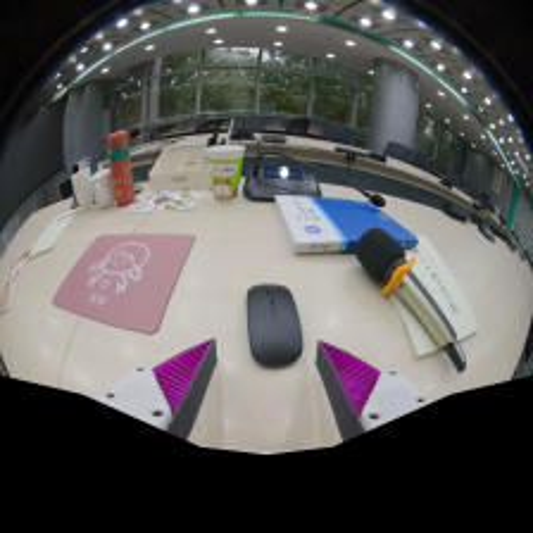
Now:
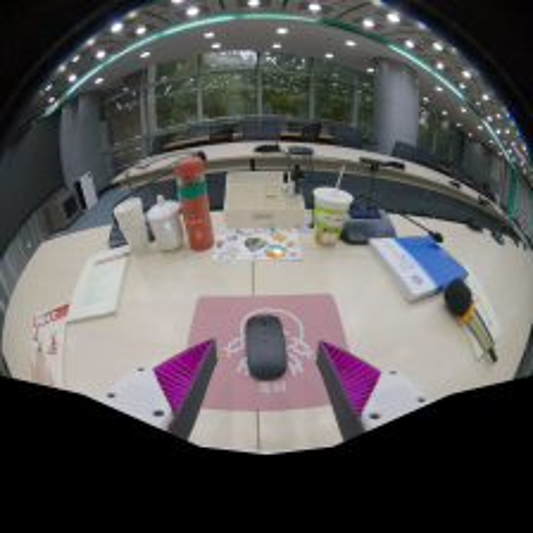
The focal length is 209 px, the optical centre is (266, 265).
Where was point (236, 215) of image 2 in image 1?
[157, 178]
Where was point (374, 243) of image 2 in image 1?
[278, 199]
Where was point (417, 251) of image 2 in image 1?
[338, 209]
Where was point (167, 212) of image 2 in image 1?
[101, 175]
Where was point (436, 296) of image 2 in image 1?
[348, 255]
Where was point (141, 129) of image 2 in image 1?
[141, 118]
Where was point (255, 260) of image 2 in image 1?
[153, 211]
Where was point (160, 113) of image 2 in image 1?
[163, 104]
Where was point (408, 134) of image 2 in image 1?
[403, 136]
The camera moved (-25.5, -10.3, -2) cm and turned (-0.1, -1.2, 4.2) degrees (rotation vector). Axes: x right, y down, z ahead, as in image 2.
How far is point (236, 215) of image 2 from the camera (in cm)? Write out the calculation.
In image 1: (157, 178)
Lens distortion: too large to triangulate
Depth by eye ≈ 55.5 cm
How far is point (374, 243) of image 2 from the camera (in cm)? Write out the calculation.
In image 1: (278, 199)
Lens distortion: too large to triangulate
Depth by eye ≈ 49.0 cm
